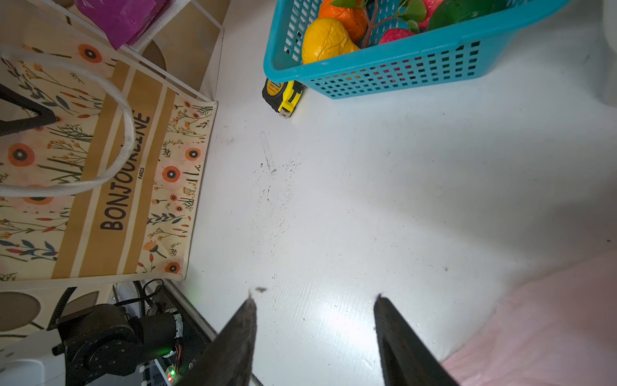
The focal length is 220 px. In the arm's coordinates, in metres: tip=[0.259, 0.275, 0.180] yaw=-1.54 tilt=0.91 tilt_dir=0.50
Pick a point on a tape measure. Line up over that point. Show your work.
Tape measure: at (281, 94)
Spot straight below the gripper: (392, 281)
Gap right in the image ≈ -0.132 m
Gap up in the image ≈ 0.254 m
Image right, in the arm's axes = (cos(yaw), sin(yaw)) = (cos(-1.54), sin(-1.54)) = (0.031, -1.000)
Image up, in the arm's axes = (-sin(yaw), cos(yaw)) = (1.000, 0.031)
Move = gap right · image right + gap up · image up = -0.132 · (0.031, -1.000) + 0.254 · (1.000, 0.031) = (0.250, 0.140) m
Goal = tip + move = (0.259, 0.275) + (0.250, 0.140) = (0.509, 0.415) m
Distance to move = √(0.250² + 0.140²) = 0.287 m
Lined up already (within 0.02 m)? 0.287 ≥ 0.02, so no
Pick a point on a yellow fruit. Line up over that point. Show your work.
Yellow fruit: at (326, 43)
Spot straight below the gripper: (392, 281)
Gap right in the image ≈ -0.029 m
Gap up in the image ≈ 0.242 m
Image right, in the arm's axes = (cos(yaw), sin(yaw)) = (cos(-1.54), sin(-1.54)) = (0.031, -1.000)
Image up, in the arm's axes = (-sin(yaw), cos(yaw)) = (1.000, 0.031)
Move = gap right · image right + gap up · image up = -0.029 · (0.031, -1.000) + 0.242 · (1.000, 0.031) = (0.241, 0.037) m
Goal = tip + move = (0.259, 0.275) + (0.241, 0.037) = (0.500, 0.312) m
Distance to move = √(0.241² + 0.037²) = 0.244 m
Lined up already (within 0.02 m)? 0.244 ≥ 0.02, so no
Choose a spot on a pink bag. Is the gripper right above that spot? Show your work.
Pink bag: at (123, 18)
Spot straight below the gripper: (392, 281)
Gap right in the image ≈ -0.292 m
Gap up in the image ≈ 0.326 m
Image right, in the arm's axes = (cos(yaw), sin(yaw)) = (cos(-1.54), sin(-1.54)) = (0.031, -1.000)
Image up, in the arm's axes = (-sin(yaw), cos(yaw)) = (1.000, 0.031)
Move = gap right · image right + gap up · image up = -0.292 · (0.031, -1.000) + 0.326 · (1.000, 0.031) = (0.317, 0.302) m
Goal = tip + move = (0.259, 0.275) + (0.317, 0.302) = (0.576, 0.577) m
Distance to move = √(0.317² + 0.302²) = 0.438 m
Lined up (within 0.02 m)? 0.438 ≥ 0.02, so no
